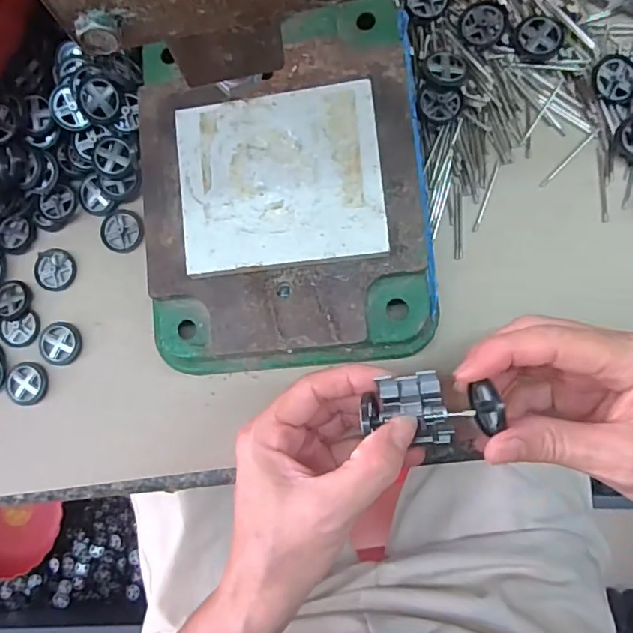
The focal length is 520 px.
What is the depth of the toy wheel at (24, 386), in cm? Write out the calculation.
Endpoints: (27, 362), (27, 406)
Actual size: about 2.8 cm
Size in pixels = 406 - 362 = 44 px
Distance = focal length * actual size / size in pixels = 520 * 2.8 / 44 = 33.1 cm
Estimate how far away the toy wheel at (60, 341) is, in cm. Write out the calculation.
Endpoints: (60, 321), (60, 366)
Actual size: about 2.9 cm
Size in pixels = 366 - 321 = 45 px
Distance = focal length * actual size / size in pixels = 520 * 2.9 / 45 = 33.5 cm
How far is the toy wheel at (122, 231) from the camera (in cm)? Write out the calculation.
Endpoints: (122, 209), (122, 253)
Actual size: about 2.9 cm
Size in pixels = 253 - 209 = 44 px
Distance = focal length * actual size / size in pixels = 520 * 2.9 / 44 = 34.3 cm
